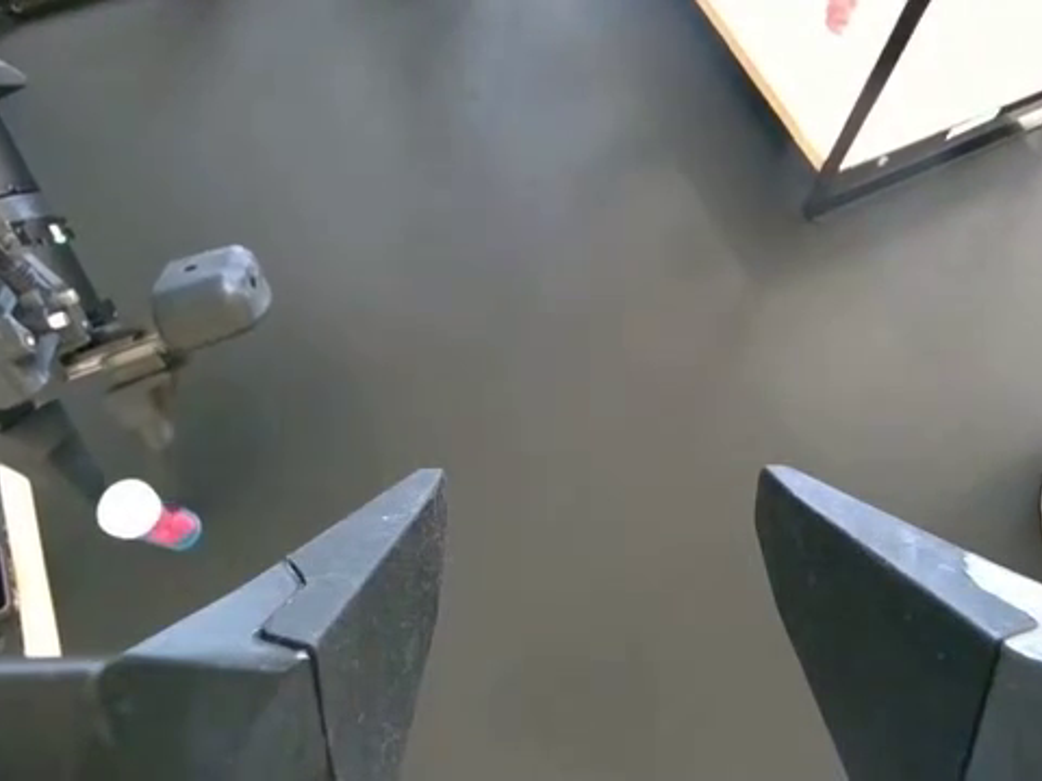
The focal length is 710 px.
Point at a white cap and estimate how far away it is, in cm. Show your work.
Position in the image: (129, 506)
Edges: (115, 537), (142, 483)
Apparent span = sqrt((142 - 115)^2 + (537 - 483)^2) = 60 px
Actual span ≈ 2.7 cm
Distance = focal length * actual span / apparent span = 710 * 2.7 / 60 = 32.0 cm
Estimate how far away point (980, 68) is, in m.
0.42
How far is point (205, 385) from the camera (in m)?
0.42
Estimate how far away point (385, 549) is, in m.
0.08
